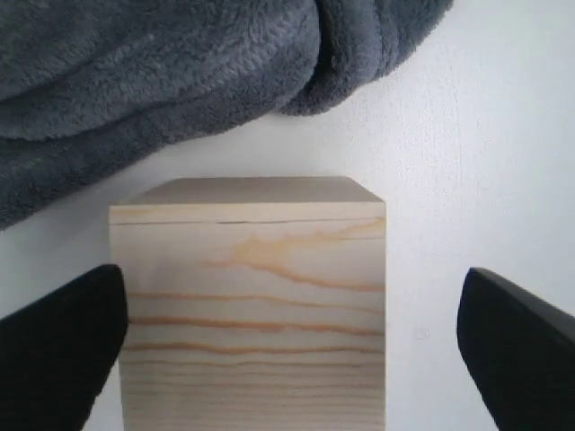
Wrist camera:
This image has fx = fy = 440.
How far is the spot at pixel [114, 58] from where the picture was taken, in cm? 15.4
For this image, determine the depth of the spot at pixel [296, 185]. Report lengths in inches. 6.9
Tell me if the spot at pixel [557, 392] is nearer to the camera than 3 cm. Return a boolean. false
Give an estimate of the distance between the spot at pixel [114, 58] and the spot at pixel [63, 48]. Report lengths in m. 0.020
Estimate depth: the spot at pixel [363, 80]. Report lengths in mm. 171
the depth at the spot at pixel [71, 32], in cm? 15.6
